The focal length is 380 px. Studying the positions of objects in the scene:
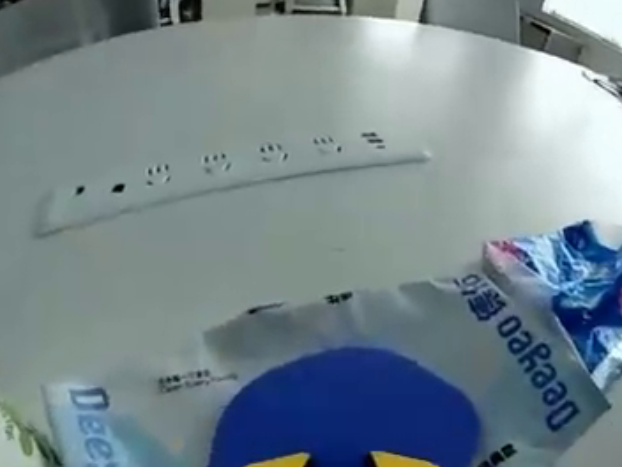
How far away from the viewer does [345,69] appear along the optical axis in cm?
43.2

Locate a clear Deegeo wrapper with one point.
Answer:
[523, 375]

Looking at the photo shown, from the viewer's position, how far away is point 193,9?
2.390m

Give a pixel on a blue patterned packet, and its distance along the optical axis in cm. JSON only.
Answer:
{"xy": [573, 282], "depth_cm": 18.0}

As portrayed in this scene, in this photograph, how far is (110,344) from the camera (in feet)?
0.497

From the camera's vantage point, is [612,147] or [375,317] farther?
[612,147]

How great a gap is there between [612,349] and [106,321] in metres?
0.279

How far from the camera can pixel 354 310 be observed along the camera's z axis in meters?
0.158

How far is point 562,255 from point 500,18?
1286mm

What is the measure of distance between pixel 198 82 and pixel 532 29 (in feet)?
6.747

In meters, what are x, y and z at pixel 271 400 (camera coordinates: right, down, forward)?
(-0.015, 0.060, 0.127)

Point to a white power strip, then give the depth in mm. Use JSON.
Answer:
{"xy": [232, 167], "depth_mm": 256}

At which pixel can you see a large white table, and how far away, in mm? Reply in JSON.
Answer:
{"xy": [470, 137], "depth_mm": 332}

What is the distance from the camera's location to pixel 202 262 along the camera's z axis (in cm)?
19.2

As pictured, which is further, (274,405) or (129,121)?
(129,121)

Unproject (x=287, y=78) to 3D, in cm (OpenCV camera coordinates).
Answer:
(-2.8, -17.3, 39.3)

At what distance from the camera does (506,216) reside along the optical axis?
9.60 inches

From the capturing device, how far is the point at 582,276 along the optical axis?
0.184 metres

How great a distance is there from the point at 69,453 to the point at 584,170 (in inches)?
18.70

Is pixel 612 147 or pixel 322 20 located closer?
pixel 612 147

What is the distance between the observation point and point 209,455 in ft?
0.363
